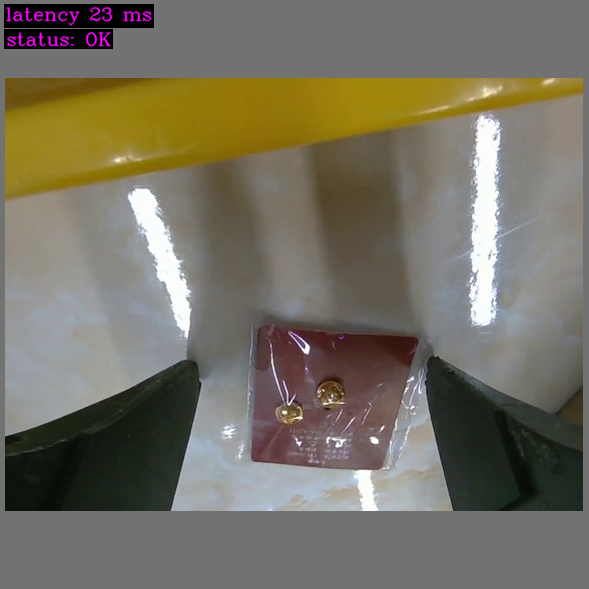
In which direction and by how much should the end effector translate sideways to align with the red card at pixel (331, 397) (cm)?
right by 0.8 cm
